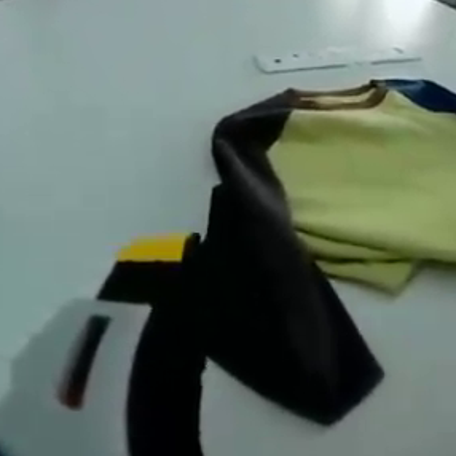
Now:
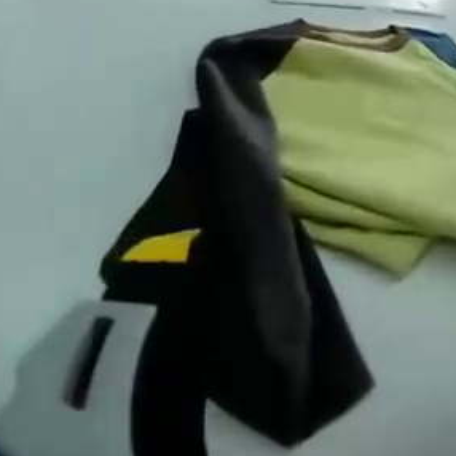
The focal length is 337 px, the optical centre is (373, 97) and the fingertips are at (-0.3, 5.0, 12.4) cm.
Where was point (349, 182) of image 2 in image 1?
[350, 227]
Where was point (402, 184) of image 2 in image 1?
[395, 223]
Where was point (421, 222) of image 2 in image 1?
[413, 251]
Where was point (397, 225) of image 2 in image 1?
[392, 255]
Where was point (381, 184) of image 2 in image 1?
[377, 225]
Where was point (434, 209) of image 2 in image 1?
[420, 240]
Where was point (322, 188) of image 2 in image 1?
[328, 234]
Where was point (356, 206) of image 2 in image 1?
[357, 245]
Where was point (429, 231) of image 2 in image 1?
[419, 257]
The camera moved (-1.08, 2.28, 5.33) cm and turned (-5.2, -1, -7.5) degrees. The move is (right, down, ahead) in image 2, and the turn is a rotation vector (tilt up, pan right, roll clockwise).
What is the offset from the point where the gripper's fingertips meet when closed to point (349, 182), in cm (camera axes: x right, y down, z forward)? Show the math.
Match in image 1: (350, 227)
Lens distortion: small
Without the rotation = (350, 227) rotated by (5.2, 1, 7.5) degrees = (342, 189)
Disparity in x = 342 − 349 = -7 px, too small to triangulate
Estimated depth ≈ 19.0 cm
Right of the camera = (x − centre x) × depth ÷ focal length = (349 − 373) × 19.0 ÷ 337 = -1.4 cm
Down from the camera = (y − centre y) × depth ÷ focal length = (182 − 97) × 19.0 ÷ 337 = 4.8 cm
From the fingertips = (right, down, depth) − fingertips = (-1.4, 4.8, 19.0) − (-0.3, 5.0, 12.4) = (-1.1, -0.2, 6.6) cm
Between the fingers? no
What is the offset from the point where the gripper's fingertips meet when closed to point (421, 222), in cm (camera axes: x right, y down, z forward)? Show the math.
Match in image 1: (413, 251)
Lens distortion: too large to triangulate
Estimated depth ≈ 17.9 cm
Right of the camera ≈ 2.7 cm
Down from the camera ≈ 7.0 cm
From the fingertips = (right, down, depth) − fingertips = (2.7, 7.0, 17.9) − (-0.3, 5.0, 12.4) = (3.0, 2.0, 5.5) cm
Between the fingers? no
